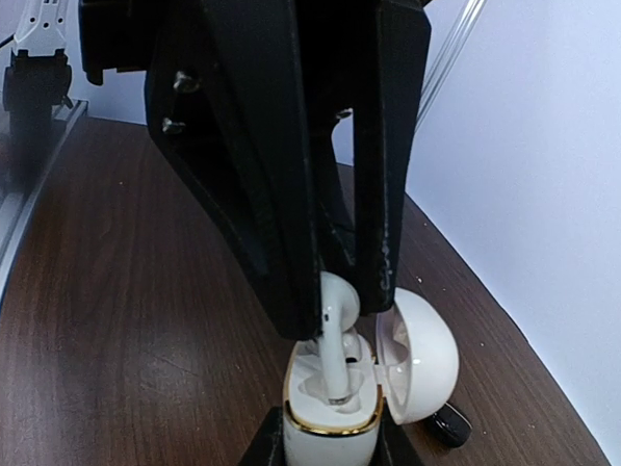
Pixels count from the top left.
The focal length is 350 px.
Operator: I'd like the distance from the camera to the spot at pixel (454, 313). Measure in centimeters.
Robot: Its depth is about 48.5 cm.
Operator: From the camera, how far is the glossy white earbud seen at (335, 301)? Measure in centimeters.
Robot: 7.9 cm from the camera.
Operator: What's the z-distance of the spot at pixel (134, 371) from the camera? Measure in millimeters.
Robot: Looks like 241 mm.
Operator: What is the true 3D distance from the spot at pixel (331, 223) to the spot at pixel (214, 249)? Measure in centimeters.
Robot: They're about 32.2 cm apart.
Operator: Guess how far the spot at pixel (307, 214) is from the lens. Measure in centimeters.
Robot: It's 6.6 cm away.
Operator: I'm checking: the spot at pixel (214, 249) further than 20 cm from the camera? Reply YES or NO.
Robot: YES
